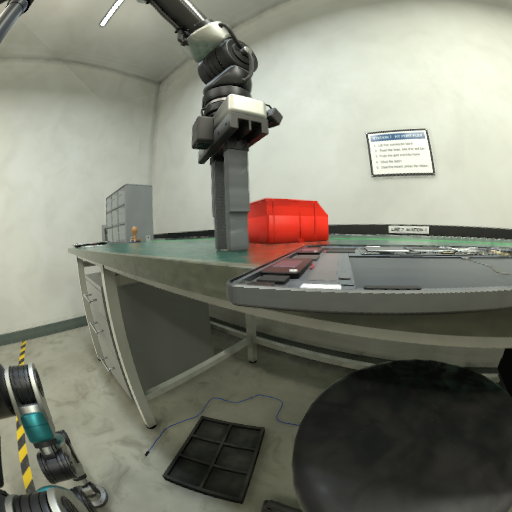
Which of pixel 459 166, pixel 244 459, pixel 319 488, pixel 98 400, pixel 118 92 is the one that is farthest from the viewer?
pixel 118 92

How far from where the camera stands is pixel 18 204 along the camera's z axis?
3.344 feet

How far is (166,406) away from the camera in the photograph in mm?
802

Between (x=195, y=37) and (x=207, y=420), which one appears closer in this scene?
(x=195, y=37)

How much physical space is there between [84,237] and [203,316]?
1.449 meters

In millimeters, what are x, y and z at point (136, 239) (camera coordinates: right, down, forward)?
(-553, -76, 915)

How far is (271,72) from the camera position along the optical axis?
1.117 metres

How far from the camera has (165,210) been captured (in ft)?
6.452

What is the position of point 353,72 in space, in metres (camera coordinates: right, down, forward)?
(0.534, -1.005, 0.826)

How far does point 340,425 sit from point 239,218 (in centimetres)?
26.7

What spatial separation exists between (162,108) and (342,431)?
109.54 inches

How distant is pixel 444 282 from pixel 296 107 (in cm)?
134.5

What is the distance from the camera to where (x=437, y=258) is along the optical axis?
121 millimetres

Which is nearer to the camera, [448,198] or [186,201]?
[448,198]

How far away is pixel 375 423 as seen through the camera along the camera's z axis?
17.2 centimetres

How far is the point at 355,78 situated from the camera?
830mm

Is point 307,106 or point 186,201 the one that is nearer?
point 307,106

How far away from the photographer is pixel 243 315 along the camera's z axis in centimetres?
150.0

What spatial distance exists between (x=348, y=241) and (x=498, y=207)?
3.098ft

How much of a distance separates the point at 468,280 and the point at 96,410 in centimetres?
126.2

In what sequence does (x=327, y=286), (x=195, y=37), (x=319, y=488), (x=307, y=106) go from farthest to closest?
(x=307, y=106) > (x=195, y=37) > (x=319, y=488) > (x=327, y=286)

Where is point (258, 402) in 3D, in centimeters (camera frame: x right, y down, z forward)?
(1.2, 67.8, 86.5)

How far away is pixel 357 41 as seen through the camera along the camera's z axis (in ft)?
2.447
